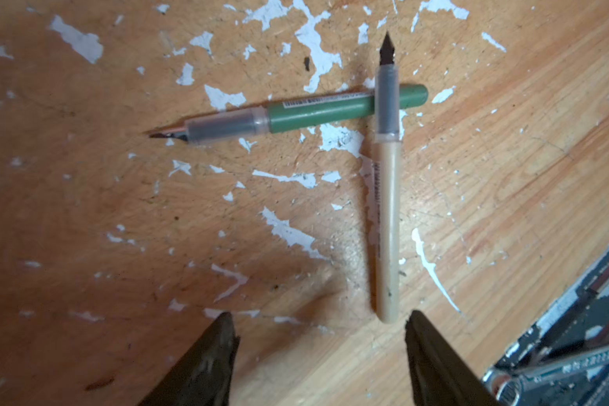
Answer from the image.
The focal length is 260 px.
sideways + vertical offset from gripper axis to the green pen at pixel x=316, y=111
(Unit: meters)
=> 0.000 to the left / 0.059 up
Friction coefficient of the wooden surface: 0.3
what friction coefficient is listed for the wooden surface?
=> 0.3
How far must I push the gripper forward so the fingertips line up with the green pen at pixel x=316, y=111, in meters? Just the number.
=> 0.054
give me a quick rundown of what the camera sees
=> Two uncapped pens, one green and one beige, lie crossed on a worn wooden surface with pale, chipped patches. Two dark gripper fingers show at the bottom edge. There is some dark, cluttered material in the lower right corner.
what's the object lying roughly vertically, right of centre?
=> It's an uncapped pen with its dark tip pointing up.
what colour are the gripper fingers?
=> black or dark grey
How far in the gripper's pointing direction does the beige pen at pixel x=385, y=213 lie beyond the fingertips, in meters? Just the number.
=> 0.039
